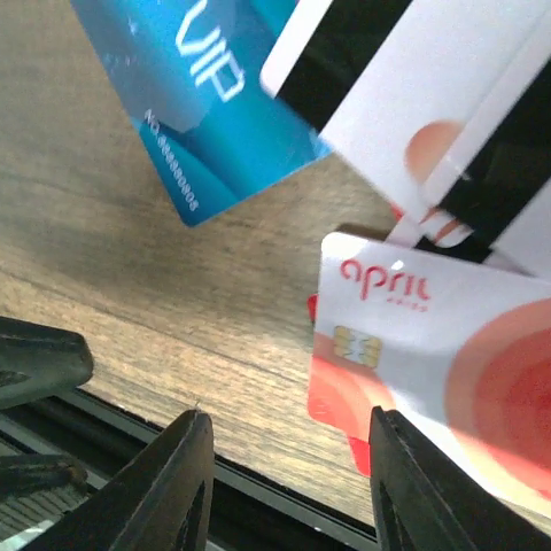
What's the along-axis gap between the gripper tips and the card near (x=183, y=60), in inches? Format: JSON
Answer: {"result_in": 1.7}
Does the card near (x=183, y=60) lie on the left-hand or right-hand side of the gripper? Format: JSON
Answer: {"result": "left"}
